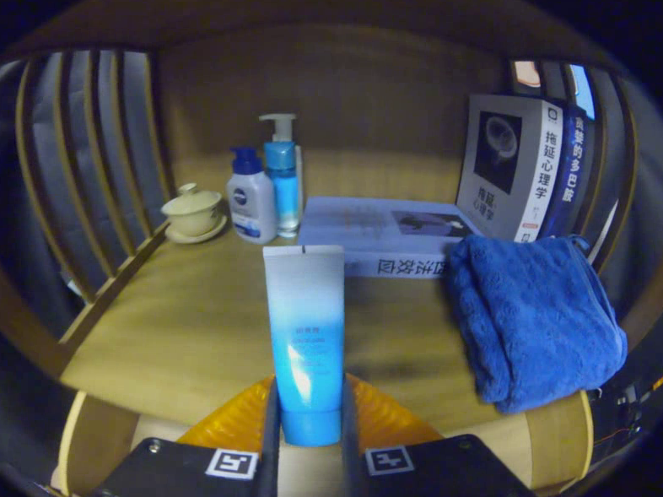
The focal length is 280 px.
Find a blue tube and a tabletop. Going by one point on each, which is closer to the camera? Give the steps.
Blue tube: pixel (305, 332), depth ≈ 11.8 cm
Tabletop: pixel (186, 324), depth ≈ 23.6 cm
Comparison: 11.8 < 23.6
Closer: blue tube
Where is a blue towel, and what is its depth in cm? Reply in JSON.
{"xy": [532, 324], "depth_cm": 14.6}
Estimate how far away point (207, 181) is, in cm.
38.6
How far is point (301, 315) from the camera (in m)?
0.118
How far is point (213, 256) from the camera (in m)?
0.329
